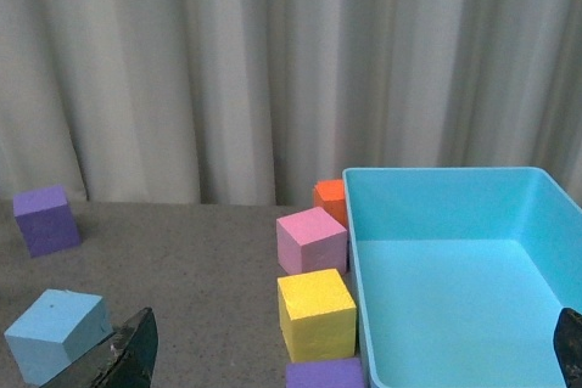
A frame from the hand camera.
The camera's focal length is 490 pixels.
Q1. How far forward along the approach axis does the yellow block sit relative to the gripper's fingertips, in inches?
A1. 9.7 inches

